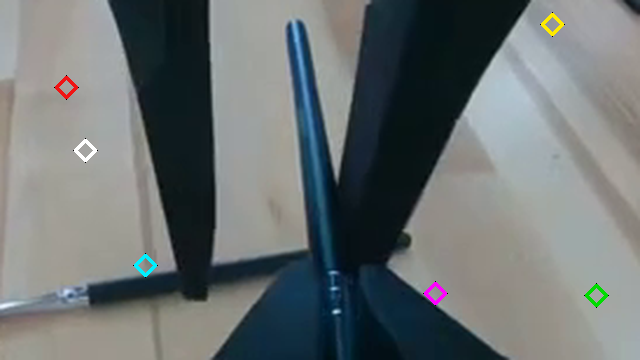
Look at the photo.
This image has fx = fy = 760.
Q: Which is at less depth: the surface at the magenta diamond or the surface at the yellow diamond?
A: the surface at the magenta diamond
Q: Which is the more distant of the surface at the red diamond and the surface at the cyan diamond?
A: the surface at the red diamond
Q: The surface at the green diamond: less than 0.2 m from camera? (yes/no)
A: no
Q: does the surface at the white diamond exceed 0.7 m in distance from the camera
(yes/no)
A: no
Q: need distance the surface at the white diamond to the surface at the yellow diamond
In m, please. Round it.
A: 0.24 m
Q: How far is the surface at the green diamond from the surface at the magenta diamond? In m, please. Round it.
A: 0.05 m
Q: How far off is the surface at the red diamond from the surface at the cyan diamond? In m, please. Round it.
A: 0.10 m
